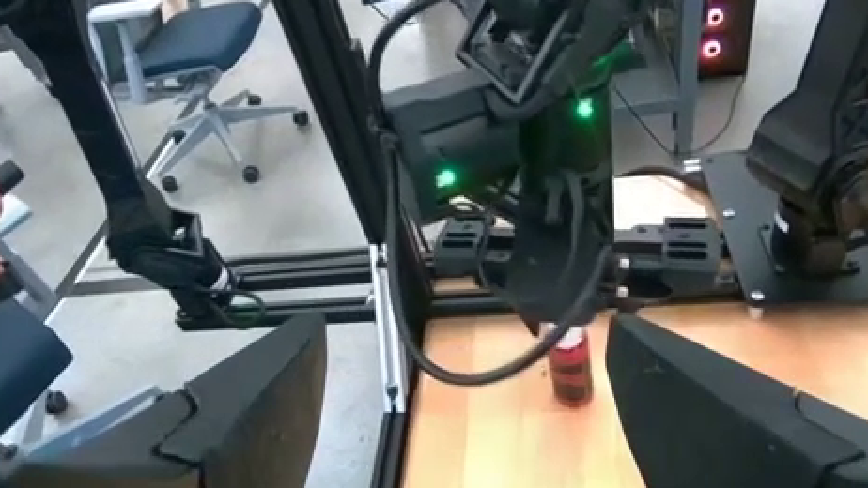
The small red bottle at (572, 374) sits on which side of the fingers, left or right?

right

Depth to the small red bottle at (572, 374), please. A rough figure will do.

~48 centimetres

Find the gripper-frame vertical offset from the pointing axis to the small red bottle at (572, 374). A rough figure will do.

22 centimetres down

